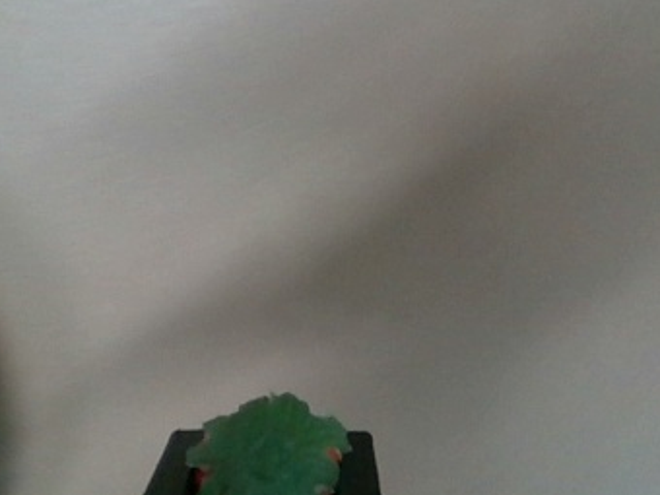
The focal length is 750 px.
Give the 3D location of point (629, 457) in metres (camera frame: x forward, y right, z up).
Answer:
(0.268, 0.104, -0.072)

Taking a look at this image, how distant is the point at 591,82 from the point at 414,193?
6.2 centimetres

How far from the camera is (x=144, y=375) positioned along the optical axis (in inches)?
9.87

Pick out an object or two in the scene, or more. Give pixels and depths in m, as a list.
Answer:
- strawberry (264, 486): 0.137 m

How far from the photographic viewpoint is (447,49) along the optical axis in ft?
0.71

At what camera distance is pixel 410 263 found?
24.0 centimetres

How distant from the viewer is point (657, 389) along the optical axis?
259 mm

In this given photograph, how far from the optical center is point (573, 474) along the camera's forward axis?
27.0 cm

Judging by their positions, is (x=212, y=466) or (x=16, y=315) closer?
(x=212, y=466)

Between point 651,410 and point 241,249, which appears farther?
point 651,410

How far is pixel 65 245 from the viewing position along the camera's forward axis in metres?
0.23

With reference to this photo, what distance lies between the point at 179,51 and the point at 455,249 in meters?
0.10

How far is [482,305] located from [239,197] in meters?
0.09

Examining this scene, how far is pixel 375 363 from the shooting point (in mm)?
252

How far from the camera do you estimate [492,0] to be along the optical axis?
0.695ft

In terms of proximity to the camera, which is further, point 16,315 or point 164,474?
point 16,315

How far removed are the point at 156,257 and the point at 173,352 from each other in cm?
3.3

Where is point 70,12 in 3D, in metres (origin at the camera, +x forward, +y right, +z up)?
(0.209, -0.074, 0.067)
